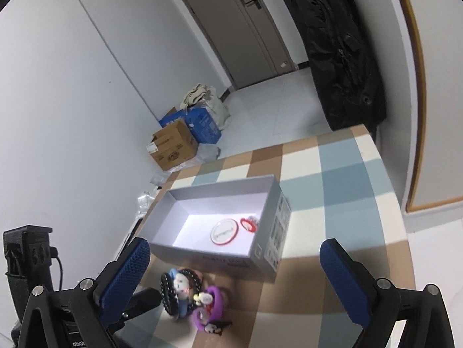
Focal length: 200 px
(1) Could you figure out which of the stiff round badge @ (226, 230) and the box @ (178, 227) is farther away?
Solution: The box
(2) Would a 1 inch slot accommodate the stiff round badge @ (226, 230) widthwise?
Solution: No
